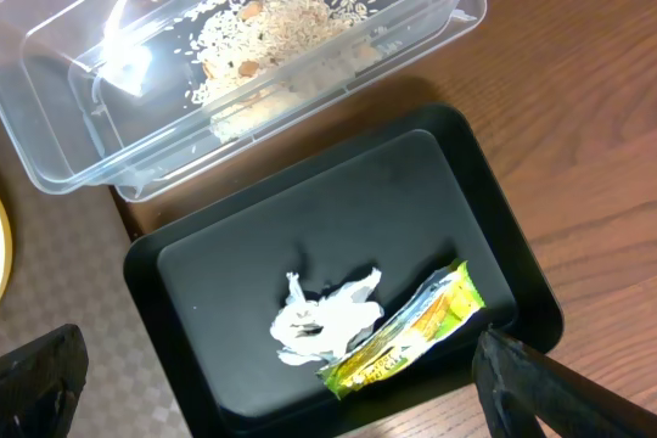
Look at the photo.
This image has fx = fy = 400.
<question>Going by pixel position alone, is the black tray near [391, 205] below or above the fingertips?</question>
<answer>above</answer>
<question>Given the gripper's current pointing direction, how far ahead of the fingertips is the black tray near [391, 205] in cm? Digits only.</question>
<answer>21.3</answer>
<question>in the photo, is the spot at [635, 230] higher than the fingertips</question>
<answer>yes</answer>
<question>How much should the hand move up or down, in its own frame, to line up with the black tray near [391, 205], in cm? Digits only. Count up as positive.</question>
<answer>-4.8</answer>
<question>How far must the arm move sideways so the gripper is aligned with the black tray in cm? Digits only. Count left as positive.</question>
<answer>-8.9</answer>
